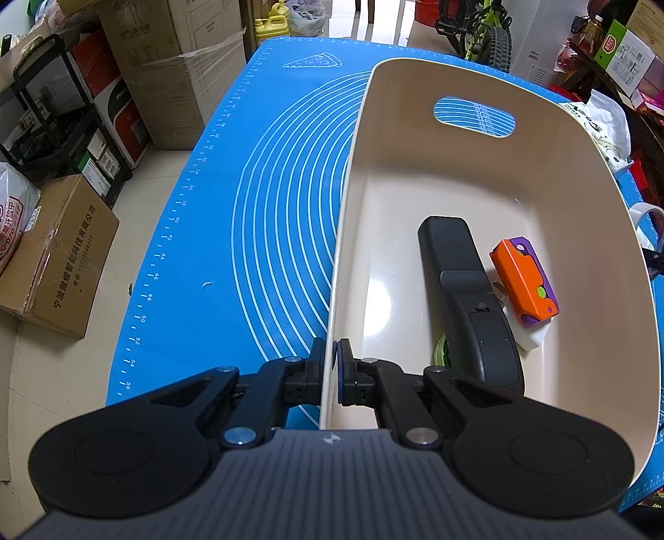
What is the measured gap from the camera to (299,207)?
0.903ft

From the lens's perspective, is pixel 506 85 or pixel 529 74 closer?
pixel 506 85

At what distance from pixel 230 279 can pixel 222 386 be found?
0.177 metres

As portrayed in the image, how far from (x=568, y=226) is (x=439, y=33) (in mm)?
926

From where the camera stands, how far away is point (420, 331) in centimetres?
22.7

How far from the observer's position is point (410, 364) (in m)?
0.216

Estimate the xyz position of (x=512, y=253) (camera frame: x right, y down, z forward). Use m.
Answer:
(0.137, -0.014, 0.208)

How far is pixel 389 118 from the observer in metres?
0.242

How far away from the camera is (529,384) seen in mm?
205

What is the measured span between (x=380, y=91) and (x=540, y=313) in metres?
0.205

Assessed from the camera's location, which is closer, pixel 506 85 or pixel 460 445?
pixel 460 445

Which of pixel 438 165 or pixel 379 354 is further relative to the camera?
pixel 438 165

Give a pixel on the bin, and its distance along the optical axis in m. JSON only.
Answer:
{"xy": [415, 187], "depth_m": 0.283}

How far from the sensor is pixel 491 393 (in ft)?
0.234

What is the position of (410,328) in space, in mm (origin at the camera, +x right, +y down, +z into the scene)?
(58, 43, 228)

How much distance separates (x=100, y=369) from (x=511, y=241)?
89.0cm

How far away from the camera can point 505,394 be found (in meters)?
0.069

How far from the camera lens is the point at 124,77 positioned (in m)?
0.629
